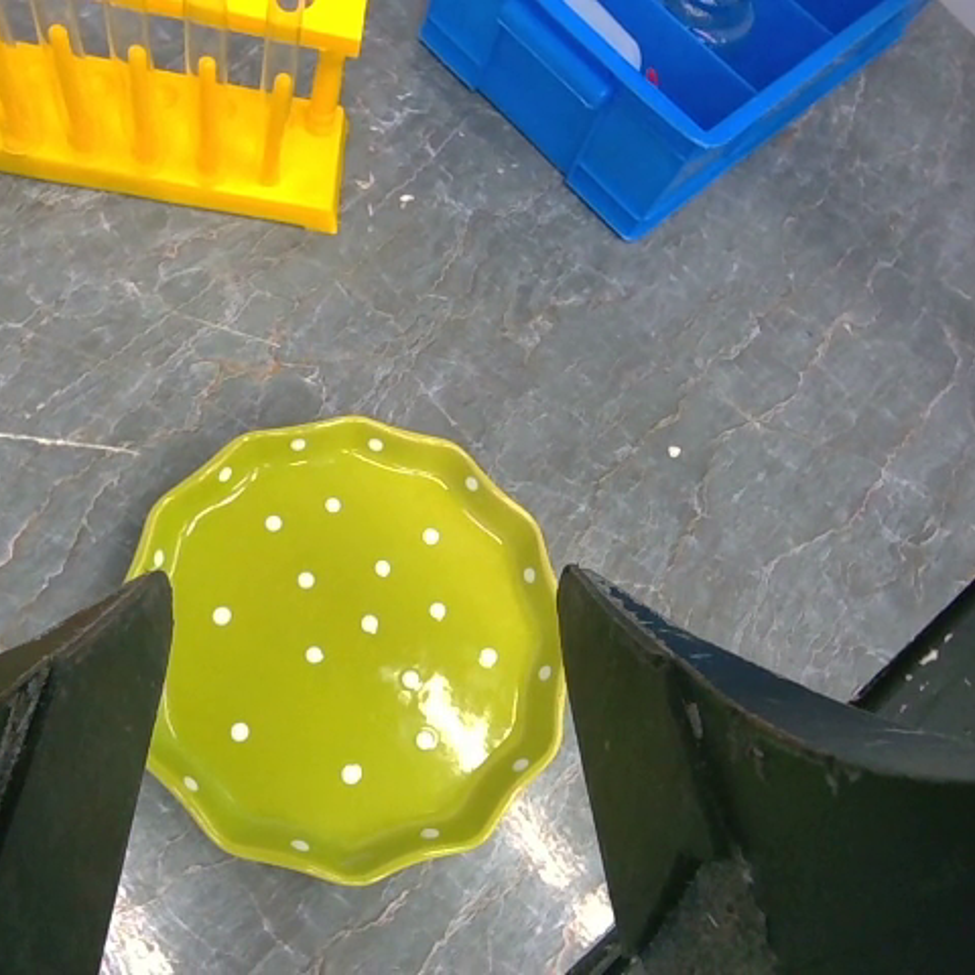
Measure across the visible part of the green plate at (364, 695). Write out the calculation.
Physical size ≈ 19.3 cm
Edge pixels: (325, 420), (374, 881)
Apparent size = √((374 − 325)² + (881 − 420)²) = 464 px
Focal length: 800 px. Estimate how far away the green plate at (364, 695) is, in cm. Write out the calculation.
Depth = focal length × physical size ÷ apparent size = 800 × 19.3 ÷ 464 = 33.3 cm
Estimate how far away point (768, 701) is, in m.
0.084
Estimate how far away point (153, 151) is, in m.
0.401
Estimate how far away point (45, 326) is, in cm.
38.2
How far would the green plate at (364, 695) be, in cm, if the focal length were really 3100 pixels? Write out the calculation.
Depth = focal length × physical size ÷ apparent size = 3100 × 19.3 ÷ 464 = 128.9 cm
